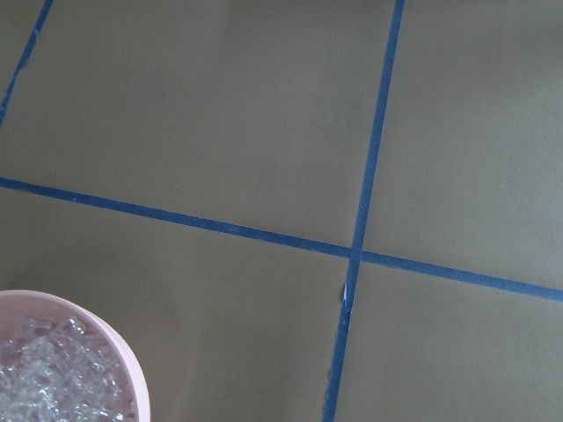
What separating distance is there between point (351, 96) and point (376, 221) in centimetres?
13.8

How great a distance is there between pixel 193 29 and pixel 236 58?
6.3 cm

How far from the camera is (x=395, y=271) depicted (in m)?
0.387

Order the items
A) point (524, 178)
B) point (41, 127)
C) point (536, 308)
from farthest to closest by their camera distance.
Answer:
point (41, 127) → point (524, 178) → point (536, 308)

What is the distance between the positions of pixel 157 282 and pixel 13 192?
0.603 feet

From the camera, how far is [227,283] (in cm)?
39.0

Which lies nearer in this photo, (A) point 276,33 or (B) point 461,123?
(B) point 461,123

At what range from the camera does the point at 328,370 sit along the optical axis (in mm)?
368

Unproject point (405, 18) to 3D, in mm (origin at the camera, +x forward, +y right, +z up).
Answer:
(453, 137, 213)

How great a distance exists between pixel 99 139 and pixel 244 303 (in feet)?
0.764

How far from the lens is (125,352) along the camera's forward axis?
0.304 metres

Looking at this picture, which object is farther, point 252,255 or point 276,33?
point 276,33

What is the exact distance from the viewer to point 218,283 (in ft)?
1.281

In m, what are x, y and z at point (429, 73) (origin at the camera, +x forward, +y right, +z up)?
(0.436, 0.158, 0.146)

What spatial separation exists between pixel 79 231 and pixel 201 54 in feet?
0.752

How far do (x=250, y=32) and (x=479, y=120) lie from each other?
0.265 meters

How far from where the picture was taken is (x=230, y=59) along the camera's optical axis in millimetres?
449

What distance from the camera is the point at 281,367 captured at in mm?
370

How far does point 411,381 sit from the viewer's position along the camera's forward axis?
36.3cm

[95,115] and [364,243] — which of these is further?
[95,115]

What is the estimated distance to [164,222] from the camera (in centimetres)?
40.7

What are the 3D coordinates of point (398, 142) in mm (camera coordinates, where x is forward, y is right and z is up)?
(418, 119, 69)

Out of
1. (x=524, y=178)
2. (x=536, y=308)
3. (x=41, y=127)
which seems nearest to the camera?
(x=536, y=308)
